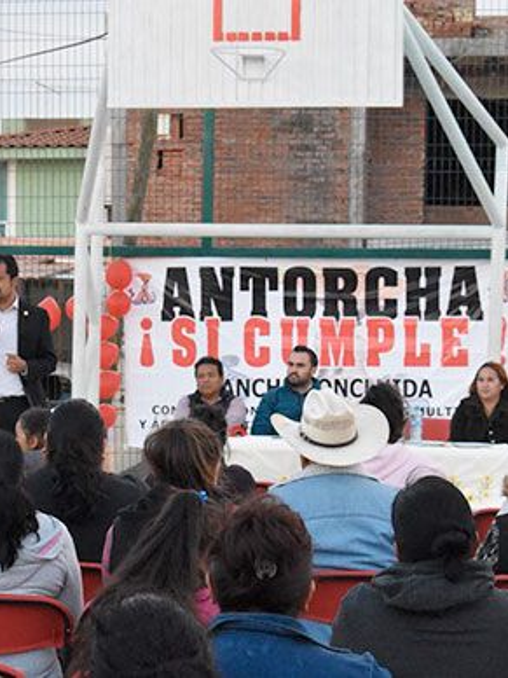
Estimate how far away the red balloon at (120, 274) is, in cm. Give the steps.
Edge pixels: (119, 258), (119, 290)
Actual span ~ 21.7 cm
Span in the image = 290 - 258 = 32 px
Focal length ~ 1730 px
Depth = focal length * actual span / span in the image = 1730 * 21.7 / 32 = 1173.2 cm
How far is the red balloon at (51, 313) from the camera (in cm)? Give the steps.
Edge pixels: (44, 297), (58, 326)
Actual span ~ 22.1 cm
Span in the image = sqrt((58 - 44)**2 + (326 - 297)**2) = 32 px
Depth = focal length * actual span / span in the image = 1730 * 22.1 / 32 = 1194.8 cm
